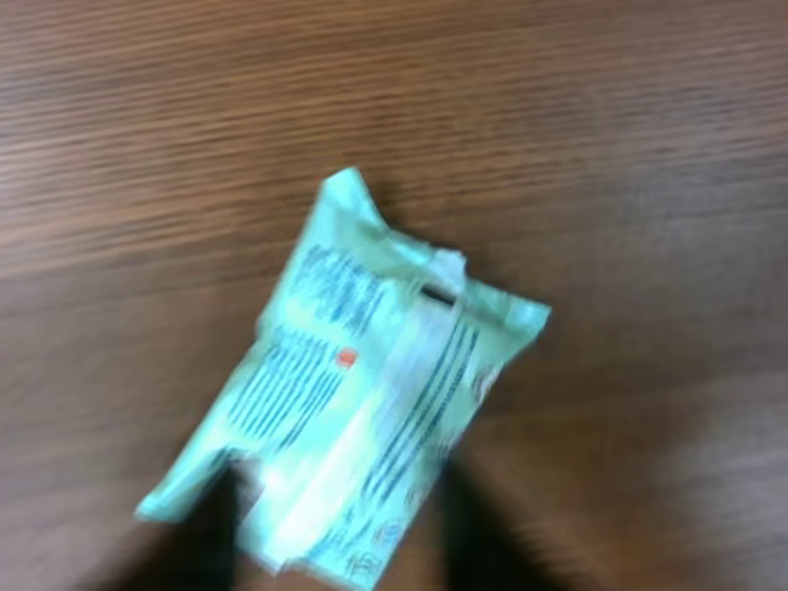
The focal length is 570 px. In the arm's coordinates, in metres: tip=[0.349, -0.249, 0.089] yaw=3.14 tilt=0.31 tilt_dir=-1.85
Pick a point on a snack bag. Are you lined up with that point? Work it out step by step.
Snack bag: at (390, 338)
Going straight down, the gripper lands at: (321, 368)
Error right in the picture ≈ 0.019 m
Error up in the picture ≈ 0.008 m
Picture right, in the arm's axes = (cos(yaw), sin(yaw)) = (cos(3.14), sin(3.14)) = (-1.000, 0.002)
Picture up, in the arm's axes = (-sin(yaw), cos(yaw)) = (-0.002, -1.000)
Move = error right × picture right + error up × picture up = 0.019 × (-1.000, 0.002) + 0.008 × (-0.002, -1.000) = (-0.019, -0.008) m
New position = tip + move = (0.349, -0.249) + (-0.019, -0.008) = (0.330, -0.257) m
Length of the move = √((-0.019)² + (-0.008)²) = 0.021 m
Lined up (within 0.02 m)? 0.021 ≥ 0.02, so no
